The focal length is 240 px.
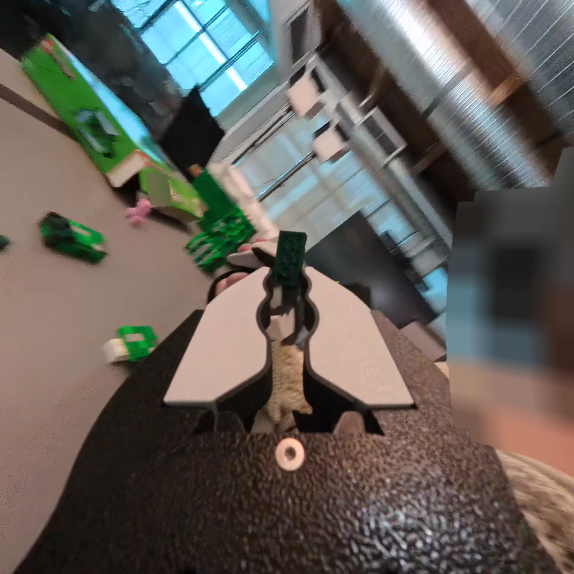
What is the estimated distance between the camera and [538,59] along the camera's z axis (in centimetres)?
150.9

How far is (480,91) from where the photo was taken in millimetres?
1986

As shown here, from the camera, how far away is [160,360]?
74mm

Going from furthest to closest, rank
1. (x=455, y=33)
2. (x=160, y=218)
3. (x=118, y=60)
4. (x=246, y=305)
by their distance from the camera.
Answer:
(x=118, y=60), (x=455, y=33), (x=160, y=218), (x=246, y=305)

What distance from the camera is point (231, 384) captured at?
0.067 meters

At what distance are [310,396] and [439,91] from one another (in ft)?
9.746

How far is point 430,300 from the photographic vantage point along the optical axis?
4163 millimetres

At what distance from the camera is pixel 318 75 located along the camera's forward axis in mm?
1855

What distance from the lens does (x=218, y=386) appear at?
0.067m

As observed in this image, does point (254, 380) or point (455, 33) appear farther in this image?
point (455, 33)

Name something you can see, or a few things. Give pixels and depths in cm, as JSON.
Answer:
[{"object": "dark green plate", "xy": [288, 257], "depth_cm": 14.4}]

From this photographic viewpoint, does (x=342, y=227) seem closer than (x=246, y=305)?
No

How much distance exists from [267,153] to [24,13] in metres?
2.957

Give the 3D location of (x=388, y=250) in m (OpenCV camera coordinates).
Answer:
(1.252, -0.450, 2.961)

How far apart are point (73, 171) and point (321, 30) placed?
478.3 cm

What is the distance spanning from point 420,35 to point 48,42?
274.5 centimetres

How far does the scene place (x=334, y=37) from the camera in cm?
346.7

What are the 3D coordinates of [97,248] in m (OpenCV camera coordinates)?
(-0.194, -0.039, 0.247)
